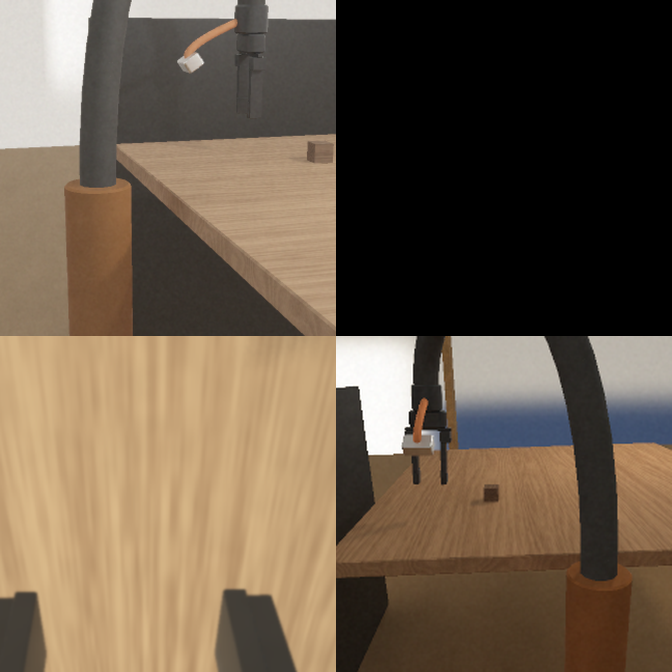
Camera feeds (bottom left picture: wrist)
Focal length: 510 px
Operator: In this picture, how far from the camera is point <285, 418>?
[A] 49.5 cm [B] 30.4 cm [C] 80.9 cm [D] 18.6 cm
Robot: D
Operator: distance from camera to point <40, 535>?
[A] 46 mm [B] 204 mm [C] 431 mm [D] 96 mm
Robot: B
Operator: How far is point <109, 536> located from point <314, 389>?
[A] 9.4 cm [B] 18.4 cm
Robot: A
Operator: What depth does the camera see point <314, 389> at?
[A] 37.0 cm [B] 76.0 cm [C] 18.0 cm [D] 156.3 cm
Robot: C
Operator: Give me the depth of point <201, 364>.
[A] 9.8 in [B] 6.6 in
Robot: B
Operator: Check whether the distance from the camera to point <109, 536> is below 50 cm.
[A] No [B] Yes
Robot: B
